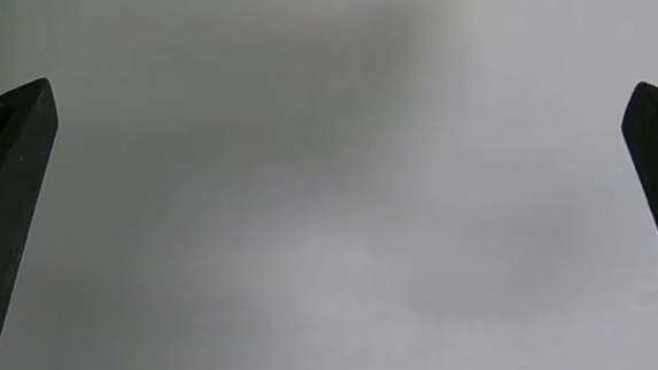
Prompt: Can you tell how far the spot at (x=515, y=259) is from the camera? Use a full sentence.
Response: The camera is separated from the spot at (x=515, y=259) by 22.0 centimeters.

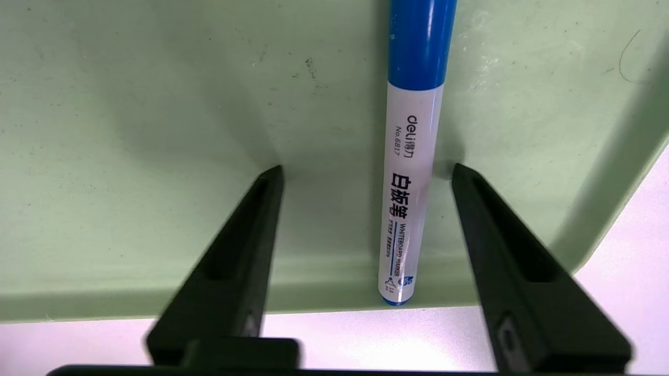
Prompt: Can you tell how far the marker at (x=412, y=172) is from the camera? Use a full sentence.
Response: The camera is separated from the marker at (x=412, y=172) by 11.0 centimeters.

